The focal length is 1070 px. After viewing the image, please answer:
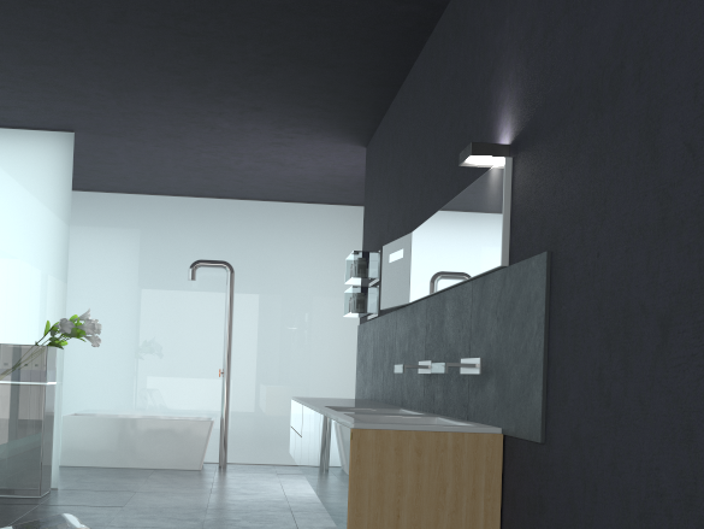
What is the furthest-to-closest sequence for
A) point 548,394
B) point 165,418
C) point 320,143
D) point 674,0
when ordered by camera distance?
1. point 165,418
2. point 320,143
3. point 548,394
4. point 674,0

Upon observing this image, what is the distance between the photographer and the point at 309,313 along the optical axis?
1532 centimetres

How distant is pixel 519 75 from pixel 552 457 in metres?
1.92

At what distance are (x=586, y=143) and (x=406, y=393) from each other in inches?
163

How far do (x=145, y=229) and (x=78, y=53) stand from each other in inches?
264

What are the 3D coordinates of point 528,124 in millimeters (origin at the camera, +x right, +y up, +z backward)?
(813, 638, -4988)

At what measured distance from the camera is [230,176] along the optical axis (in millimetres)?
13688

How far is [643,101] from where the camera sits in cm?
356

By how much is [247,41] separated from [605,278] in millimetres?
4986

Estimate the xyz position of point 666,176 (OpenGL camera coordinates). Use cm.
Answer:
(96, 27, -333)

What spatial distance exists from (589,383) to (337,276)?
37.9 feet

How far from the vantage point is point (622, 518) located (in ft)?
11.4

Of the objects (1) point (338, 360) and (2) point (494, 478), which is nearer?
(2) point (494, 478)

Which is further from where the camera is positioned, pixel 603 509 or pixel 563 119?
pixel 563 119

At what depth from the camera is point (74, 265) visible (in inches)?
592

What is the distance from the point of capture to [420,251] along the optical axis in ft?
24.8

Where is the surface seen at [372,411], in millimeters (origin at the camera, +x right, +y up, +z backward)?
(147, -1056, -7625)

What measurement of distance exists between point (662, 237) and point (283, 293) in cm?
1215

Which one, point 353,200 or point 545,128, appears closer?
point 545,128

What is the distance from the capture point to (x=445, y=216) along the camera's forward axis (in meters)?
6.69

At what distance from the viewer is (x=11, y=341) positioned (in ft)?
36.5

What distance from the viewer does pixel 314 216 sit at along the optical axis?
15.5 m

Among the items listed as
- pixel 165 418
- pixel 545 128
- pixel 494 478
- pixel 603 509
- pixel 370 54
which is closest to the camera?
pixel 603 509
